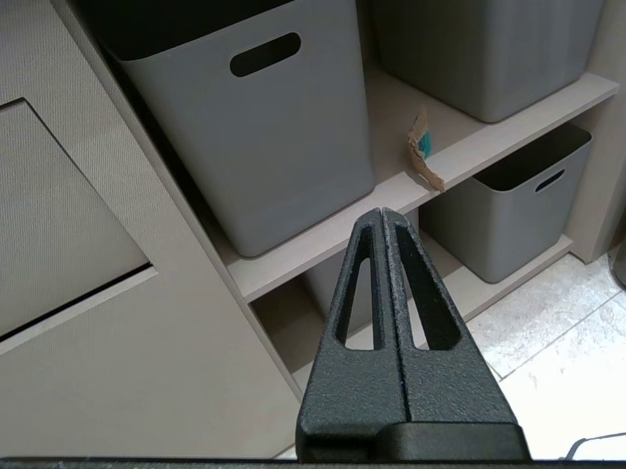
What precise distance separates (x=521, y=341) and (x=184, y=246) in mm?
758

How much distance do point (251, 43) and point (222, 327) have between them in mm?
350

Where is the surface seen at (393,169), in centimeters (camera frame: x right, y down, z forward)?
(13.3, -10.6, 68.5)

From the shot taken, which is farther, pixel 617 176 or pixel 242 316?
pixel 617 176

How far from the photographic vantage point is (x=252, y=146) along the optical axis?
0.499 metres

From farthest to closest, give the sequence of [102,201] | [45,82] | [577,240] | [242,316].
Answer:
[577,240]
[242,316]
[102,201]
[45,82]

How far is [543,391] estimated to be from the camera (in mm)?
809

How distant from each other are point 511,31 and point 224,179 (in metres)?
0.457

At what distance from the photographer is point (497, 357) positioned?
87.3cm

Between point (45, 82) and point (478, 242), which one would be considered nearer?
point (45, 82)

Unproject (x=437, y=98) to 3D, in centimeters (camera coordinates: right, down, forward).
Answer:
(23.8, -26.0, 79.1)

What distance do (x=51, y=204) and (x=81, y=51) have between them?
138 mm

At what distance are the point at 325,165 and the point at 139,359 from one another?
0.341 m

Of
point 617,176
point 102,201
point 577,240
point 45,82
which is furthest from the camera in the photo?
point 577,240

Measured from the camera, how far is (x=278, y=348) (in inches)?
37.63

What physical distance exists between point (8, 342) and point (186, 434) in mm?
326

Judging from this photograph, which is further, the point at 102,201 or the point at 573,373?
the point at 573,373

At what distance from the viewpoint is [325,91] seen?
1.649 feet

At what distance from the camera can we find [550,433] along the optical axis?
76.0 cm

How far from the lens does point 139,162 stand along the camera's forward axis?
398 mm

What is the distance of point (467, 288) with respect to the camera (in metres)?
0.960

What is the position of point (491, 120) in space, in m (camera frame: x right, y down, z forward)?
(0.305, -0.194, 0.695)

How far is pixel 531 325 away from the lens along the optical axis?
2.965ft
